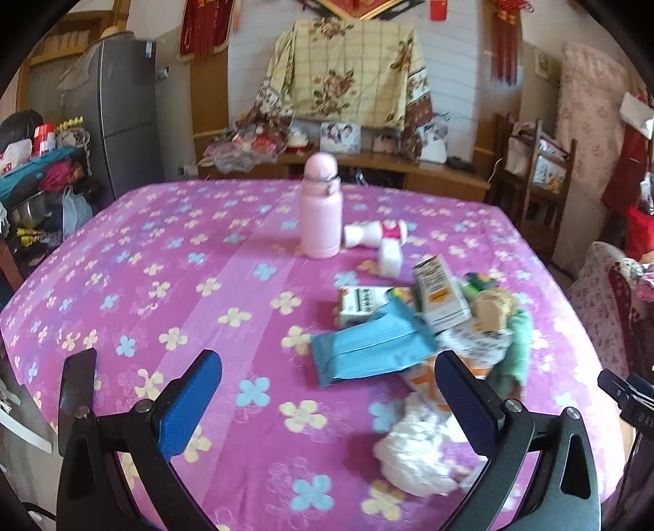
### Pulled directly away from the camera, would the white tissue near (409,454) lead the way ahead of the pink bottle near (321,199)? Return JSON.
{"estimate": "no"}

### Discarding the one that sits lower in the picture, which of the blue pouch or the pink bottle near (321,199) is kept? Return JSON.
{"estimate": "the pink bottle"}

